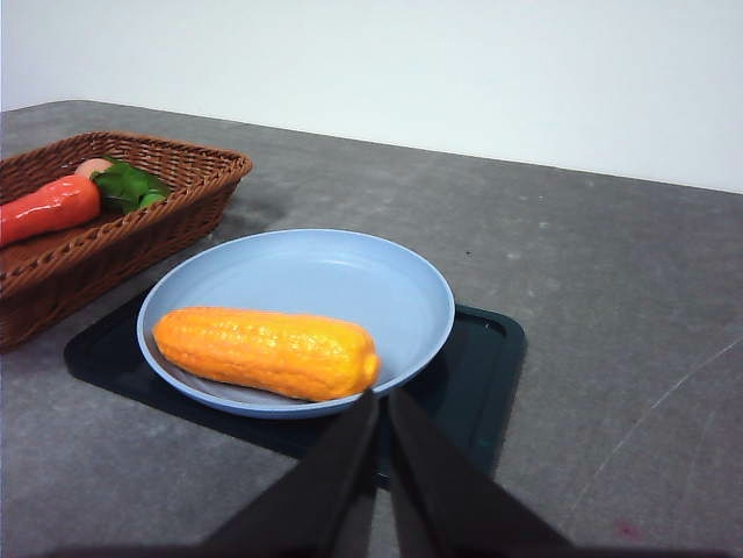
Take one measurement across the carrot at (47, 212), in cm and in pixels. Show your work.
Actual size ≈ 3.6 cm
Endpoints: (40, 188), (53, 230)
Size in pixels = √((53 - 40)² + (230 - 188)²) = 44 px
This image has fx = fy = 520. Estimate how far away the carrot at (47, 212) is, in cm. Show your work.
Depth = focal length × actual size / size in pixels = 520 × 3.6 / 44 = 42.5 cm
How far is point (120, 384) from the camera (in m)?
0.30
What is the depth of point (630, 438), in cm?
28.9
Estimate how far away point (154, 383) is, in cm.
30.7
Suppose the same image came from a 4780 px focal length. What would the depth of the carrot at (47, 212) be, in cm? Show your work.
Depth = focal length × actual size / size in pixels = 4780 × 3.6 / 44 = 391.1 cm
